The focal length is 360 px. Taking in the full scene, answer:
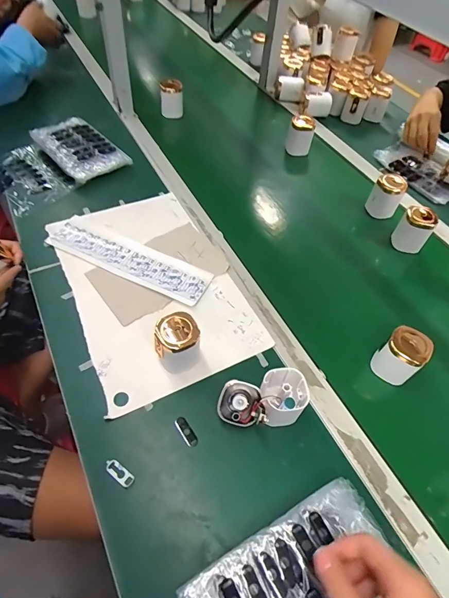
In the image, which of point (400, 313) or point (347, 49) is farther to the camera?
point (347, 49)

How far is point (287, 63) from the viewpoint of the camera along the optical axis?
3.439ft

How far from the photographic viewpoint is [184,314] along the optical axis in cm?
49.7

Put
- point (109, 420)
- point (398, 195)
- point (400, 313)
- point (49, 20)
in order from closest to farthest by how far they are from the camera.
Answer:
1. point (109, 420)
2. point (400, 313)
3. point (398, 195)
4. point (49, 20)

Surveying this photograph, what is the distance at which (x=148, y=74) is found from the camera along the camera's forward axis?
179.3 cm

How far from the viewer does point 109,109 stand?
3.073ft

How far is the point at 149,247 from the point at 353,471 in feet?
1.559

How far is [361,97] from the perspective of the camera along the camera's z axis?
0.942 metres

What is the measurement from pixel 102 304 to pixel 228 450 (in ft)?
0.975

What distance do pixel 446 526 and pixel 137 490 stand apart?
0.418 meters

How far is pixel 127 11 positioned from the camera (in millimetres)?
1473

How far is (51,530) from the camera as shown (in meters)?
0.579

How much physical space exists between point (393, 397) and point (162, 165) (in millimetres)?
651

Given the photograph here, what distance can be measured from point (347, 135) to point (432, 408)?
2.340ft

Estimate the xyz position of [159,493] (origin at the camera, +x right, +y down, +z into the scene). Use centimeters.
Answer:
(-7.6, 22.9, 42.5)

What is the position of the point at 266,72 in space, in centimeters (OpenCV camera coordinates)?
(12.1, -65.2, 104.0)

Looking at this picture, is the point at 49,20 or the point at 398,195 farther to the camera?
the point at 49,20

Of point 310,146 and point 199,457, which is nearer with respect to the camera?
point 199,457

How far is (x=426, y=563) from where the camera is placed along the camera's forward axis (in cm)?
40.3

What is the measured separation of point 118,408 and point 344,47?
1.158m

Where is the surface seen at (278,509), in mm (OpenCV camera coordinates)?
(64, 249, 427)

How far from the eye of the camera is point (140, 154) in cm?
80.8

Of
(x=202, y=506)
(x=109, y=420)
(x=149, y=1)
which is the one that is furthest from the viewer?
(x=149, y=1)
